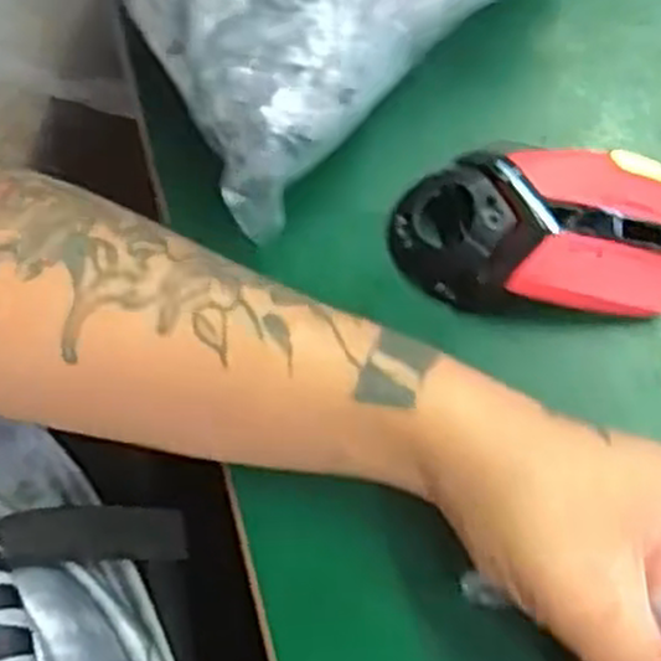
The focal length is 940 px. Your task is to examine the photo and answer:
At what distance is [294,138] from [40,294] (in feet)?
0.343

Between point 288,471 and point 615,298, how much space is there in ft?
0.464

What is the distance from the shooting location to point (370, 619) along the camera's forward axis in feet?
1.179

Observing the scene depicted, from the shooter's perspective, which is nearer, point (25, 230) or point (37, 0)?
point (25, 230)

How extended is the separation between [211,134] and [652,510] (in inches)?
8.40

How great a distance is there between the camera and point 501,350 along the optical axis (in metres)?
0.385

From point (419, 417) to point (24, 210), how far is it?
157 millimetres

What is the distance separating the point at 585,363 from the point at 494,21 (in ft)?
0.537

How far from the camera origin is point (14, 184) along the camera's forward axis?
0.346 meters

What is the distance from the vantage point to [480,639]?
0.353 metres

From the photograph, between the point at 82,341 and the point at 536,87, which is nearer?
the point at 82,341

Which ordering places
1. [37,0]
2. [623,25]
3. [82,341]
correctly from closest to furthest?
[82,341] < [623,25] < [37,0]

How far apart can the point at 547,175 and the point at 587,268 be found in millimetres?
40

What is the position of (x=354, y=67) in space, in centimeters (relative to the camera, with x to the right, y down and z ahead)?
(0.9, -10.0, 34.9)

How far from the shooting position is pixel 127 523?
438mm

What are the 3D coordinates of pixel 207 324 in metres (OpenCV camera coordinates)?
(-0.042, -0.003, 0.334)

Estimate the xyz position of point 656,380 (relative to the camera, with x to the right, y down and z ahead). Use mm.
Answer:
(132, 20, 371)

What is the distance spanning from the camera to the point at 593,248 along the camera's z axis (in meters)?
0.350

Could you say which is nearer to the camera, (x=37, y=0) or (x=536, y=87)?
(x=536, y=87)

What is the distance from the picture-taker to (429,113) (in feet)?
1.348

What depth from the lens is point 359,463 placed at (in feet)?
1.089

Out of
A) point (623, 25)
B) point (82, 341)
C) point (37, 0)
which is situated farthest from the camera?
point (37, 0)

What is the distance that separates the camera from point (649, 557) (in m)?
0.291
